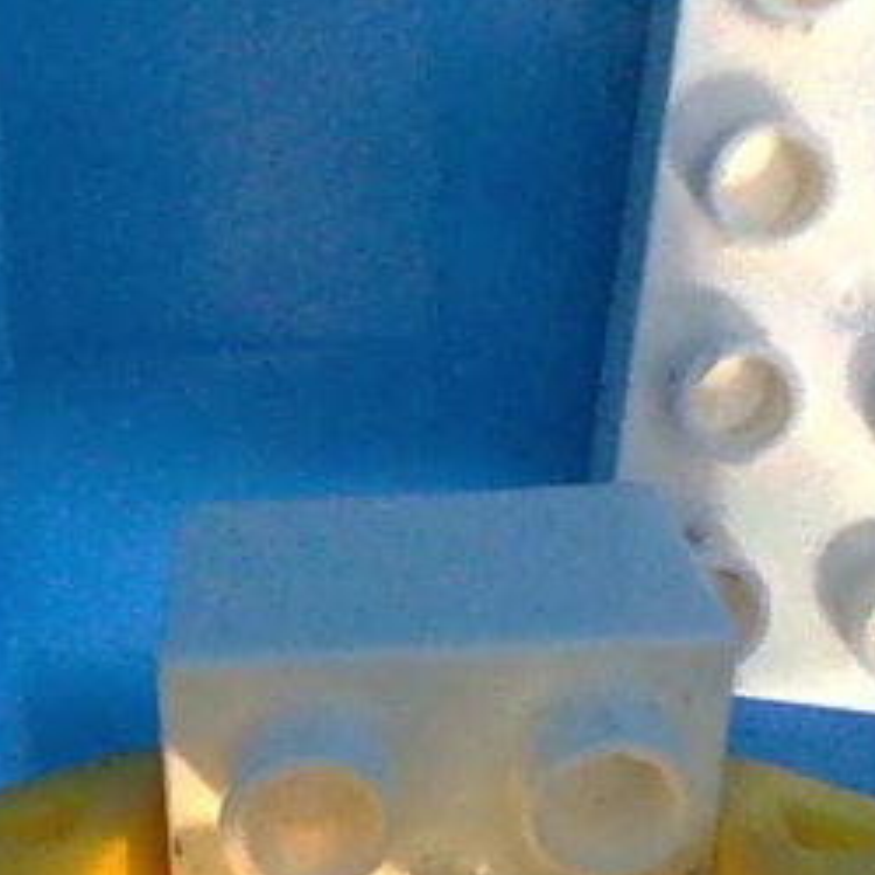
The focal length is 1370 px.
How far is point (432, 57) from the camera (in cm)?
12.1
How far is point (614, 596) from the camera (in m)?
0.08
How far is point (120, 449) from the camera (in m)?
0.13
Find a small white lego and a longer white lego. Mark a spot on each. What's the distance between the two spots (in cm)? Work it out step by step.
Small white lego: pixel (446, 803), depth ≈ 8.0 cm
Longer white lego: pixel (866, 281), depth ≈ 10.1 cm
Gap in the image plane ≈ 4.5 cm
Depth gap = 10.1 - 8.0 = 2.1 cm
Straight-line distance = √(gap in the image plane² + depth gap²) = √(4.5² + 2.1²) = 5.0 cm
